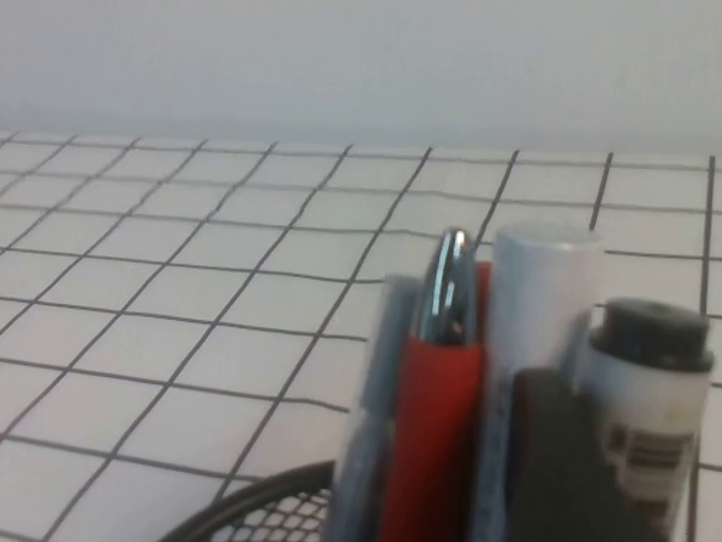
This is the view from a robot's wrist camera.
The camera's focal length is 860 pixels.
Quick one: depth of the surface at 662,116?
44.7 cm
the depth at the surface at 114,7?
54.1 cm
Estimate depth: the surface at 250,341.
36.5 cm
